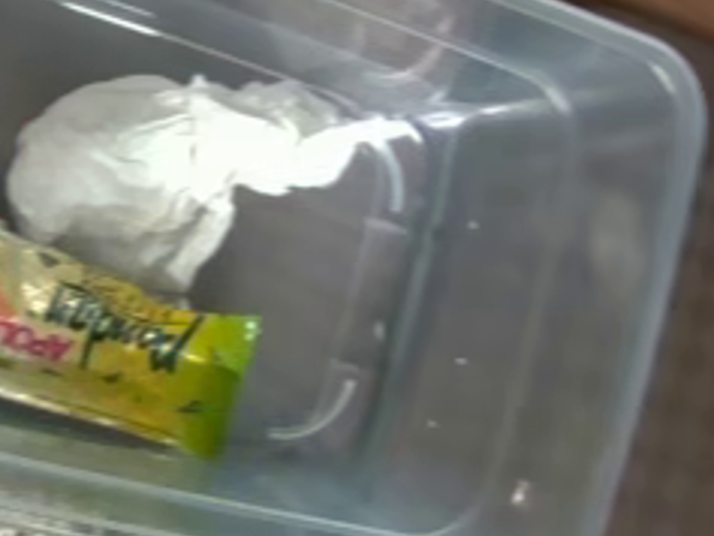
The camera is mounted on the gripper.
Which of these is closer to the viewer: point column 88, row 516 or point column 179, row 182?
point column 88, row 516
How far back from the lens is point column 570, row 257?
approximately 10.2 inches
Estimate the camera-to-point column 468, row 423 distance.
approximately 10.9 inches
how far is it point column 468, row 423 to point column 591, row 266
approximately 2.2 inches
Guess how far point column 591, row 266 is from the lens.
approximately 9.9 inches
